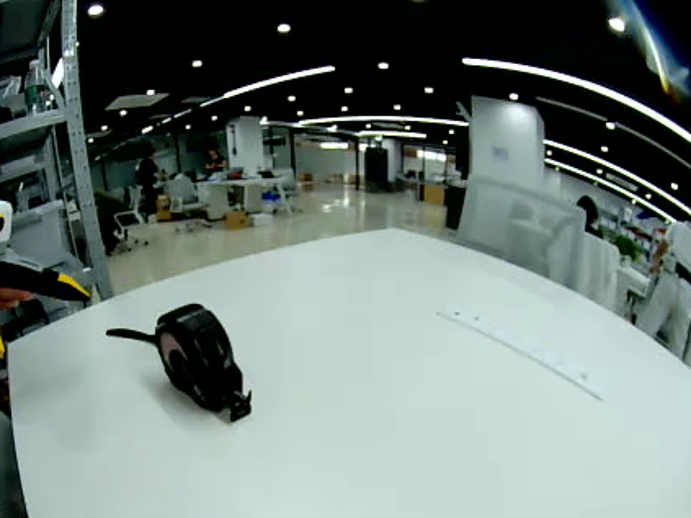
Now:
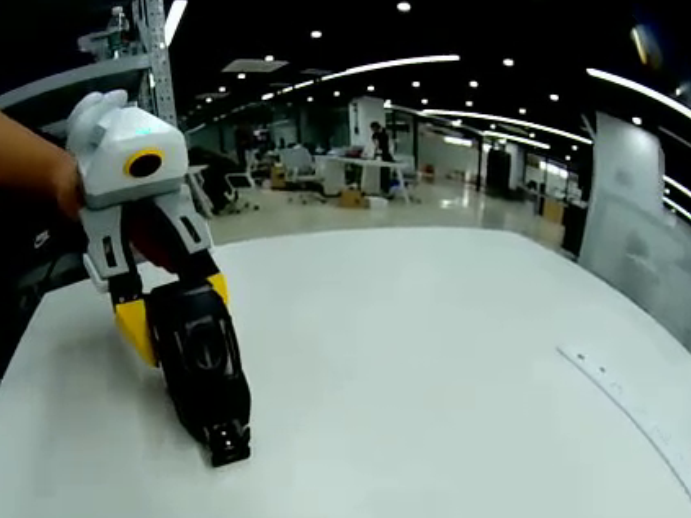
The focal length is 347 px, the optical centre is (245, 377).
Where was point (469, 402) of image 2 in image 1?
[382, 354]
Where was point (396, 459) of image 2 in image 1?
[346, 393]
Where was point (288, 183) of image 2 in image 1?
[174, 214]
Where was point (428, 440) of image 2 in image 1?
[362, 379]
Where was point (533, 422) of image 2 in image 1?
[429, 356]
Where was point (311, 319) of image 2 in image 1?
[254, 325]
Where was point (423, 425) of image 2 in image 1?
[356, 372]
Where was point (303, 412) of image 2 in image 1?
[276, 381]
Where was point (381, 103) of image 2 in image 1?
[257, 121]
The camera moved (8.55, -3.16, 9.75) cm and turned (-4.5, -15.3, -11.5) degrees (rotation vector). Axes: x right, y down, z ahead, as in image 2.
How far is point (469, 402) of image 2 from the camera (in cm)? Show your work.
In image 1: (382, 354)
Lens distortion: too large to triangulate
Estimated depth ≈ 22.3 cm
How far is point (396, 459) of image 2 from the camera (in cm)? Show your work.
In image 1: (346, 393)
Lens distortion: too large to triangulate
Estimated depth ≈ 19.3 cm
